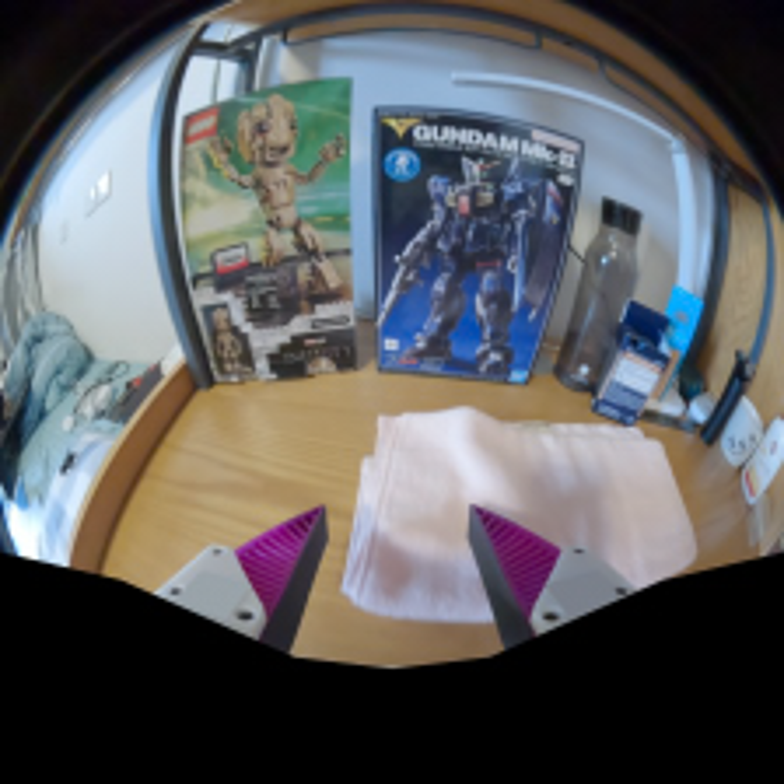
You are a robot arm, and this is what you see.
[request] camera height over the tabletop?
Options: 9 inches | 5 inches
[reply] 9 inches
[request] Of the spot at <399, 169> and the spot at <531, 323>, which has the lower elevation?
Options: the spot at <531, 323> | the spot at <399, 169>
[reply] the spot at <531, 323>
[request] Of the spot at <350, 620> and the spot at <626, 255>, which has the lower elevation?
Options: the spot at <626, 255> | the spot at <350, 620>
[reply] the spot at <350, 620>
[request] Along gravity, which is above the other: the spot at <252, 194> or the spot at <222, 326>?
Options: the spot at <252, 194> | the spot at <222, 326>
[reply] the spot at <252, 194>
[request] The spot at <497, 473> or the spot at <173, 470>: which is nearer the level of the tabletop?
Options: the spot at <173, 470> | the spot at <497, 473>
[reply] the spot at <173, 470>
